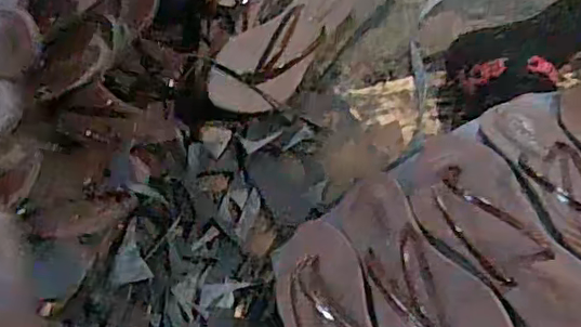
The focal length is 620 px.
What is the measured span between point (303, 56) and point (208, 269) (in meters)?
0.294

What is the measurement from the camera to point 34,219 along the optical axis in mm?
661

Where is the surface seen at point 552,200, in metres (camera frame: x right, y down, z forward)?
(0.227, 0.032, 0.546)

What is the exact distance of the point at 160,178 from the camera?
2.296 ft

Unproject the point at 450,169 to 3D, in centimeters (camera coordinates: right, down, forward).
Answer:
(15.2, 0.6, 59.6)

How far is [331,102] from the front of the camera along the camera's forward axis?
2.511 feet

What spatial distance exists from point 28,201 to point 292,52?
14.30 inches

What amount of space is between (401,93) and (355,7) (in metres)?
0.149

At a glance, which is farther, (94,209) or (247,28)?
(247,28)

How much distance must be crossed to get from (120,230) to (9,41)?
0.235 metres

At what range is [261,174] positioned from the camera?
72.4cm

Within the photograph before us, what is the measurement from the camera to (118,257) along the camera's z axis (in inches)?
26.55

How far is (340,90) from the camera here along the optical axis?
77.3cm

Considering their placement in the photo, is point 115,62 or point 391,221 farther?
point 115,62

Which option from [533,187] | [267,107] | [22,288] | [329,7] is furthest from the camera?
[329,7]

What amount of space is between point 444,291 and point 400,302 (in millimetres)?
39

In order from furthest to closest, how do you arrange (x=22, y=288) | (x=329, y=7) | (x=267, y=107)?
(x=329, y=7) > (x=267, y=107) > (x=22, y=288)

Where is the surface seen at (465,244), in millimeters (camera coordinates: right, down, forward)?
(152, 70, 545)

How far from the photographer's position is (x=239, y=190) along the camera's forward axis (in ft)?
2.350

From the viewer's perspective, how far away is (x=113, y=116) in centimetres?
69.5

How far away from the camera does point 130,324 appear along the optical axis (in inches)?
25.85

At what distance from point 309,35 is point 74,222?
37.5cm

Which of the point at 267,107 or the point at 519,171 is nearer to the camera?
the point at 519,171
